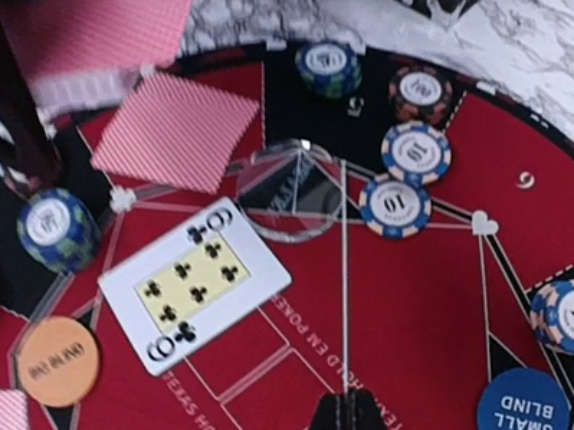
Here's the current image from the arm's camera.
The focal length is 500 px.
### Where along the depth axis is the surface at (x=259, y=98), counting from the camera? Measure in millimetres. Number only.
317

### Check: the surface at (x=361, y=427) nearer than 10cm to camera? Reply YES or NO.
YES.

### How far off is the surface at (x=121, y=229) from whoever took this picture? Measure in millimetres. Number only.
276

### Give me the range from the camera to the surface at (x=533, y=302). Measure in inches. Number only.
9.3

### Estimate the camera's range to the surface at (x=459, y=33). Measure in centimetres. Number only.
34.1

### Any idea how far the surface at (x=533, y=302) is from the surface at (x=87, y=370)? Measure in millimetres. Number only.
232

